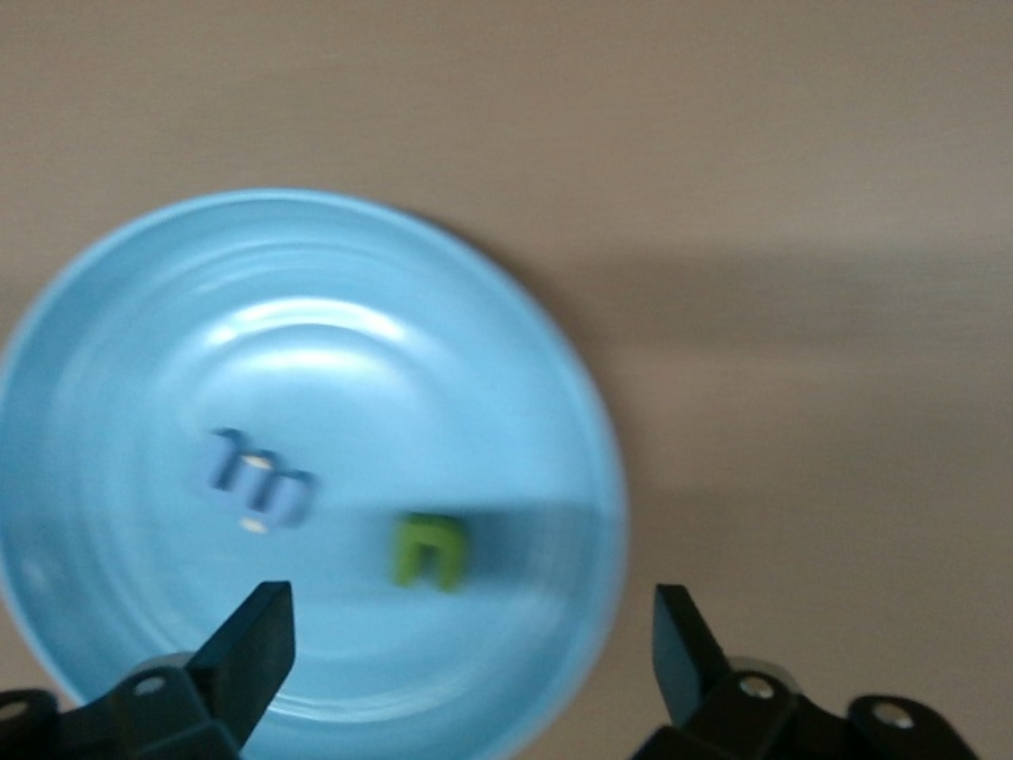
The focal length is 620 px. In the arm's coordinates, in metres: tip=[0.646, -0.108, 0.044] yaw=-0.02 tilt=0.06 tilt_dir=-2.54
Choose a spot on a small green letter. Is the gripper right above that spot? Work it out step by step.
Small green letter: at (429, 548)
Going straight down, the gripper lands at: (487, 555)
Error right in the image ~ -0.019 m
Error up in the image ~ 0.004 m
Image right, in the arm's axes = (cos(yaw), sin(yaw)) = (cos(-0.02), sin(-0.02)) = (1.000, -0.020)
Image up, in the arm's axes = (-sin(yaw), cos(yaw)) = (0.020, 1.000)
Move = error right * image right + error up * image up = -0.019 * (1.000, -0.020) + 0.004 * (0.020, 1.000) = (-0.019, 0.004) m
New position = tip + move = (0.646, -0.108) + (-0.019, 0.004) = (0.627, -0.104) m
Distance to move = sqrt((-0.019)**2 + 0.004**2) = 0.019 m
Lined up (within 0.02 m)? 0.019 < 0.02, so yes
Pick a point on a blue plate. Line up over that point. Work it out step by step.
Blue plate: at (318, 317)
Going straight down, the gripper lands at: (487, 555)
Error right in the image ~ -0.053 m
Error up in the image ~ 0.081 m
Image right, in the arm's axes = (cos(yaw), sin(yaw)) = (cos(-0.02), sin(-0.02)) = (1.000, -0.020)
Image up, in the arm's axes = (-sin(yaw), cos(yaw)) = (0.020, 1.000)
Move = error right * image right + error up * image up = -0.053 * (1.000, -0.020) + 0.081 * (0.020, 1.000) = (-0.051, 0.082) m
New position = tip + move = (0.646, -0.108) + (-0.051, 0.082) = (0.595, -0.026) m
Distance to move = sqrt((-0.051)**2 + 0.082**2) = 0.097 m
Lined up to begin with (within 0.02 m)? 0.097 >= 0.02, so no
